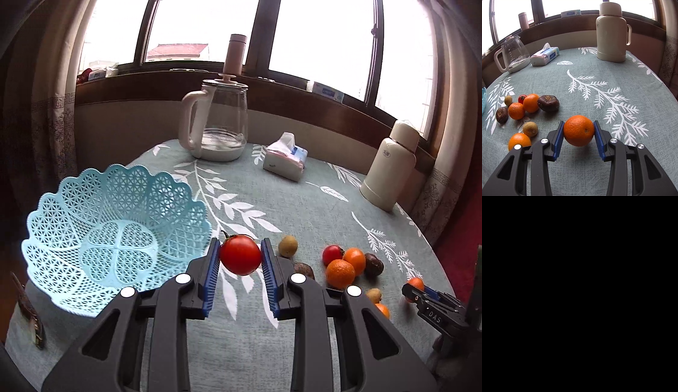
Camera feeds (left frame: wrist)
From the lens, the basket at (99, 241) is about 17.3 cm away.
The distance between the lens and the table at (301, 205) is 33.2 cm.
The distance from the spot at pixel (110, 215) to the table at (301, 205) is 31.7 cm.
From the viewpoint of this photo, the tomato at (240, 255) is 10.9 cm away.
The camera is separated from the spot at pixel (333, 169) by 53.1 cm.
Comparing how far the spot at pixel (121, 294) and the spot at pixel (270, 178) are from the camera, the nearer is the spot at pixel (121, 294).
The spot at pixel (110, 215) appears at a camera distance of 20.9 cm.
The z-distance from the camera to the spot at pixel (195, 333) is 13.0 cm.
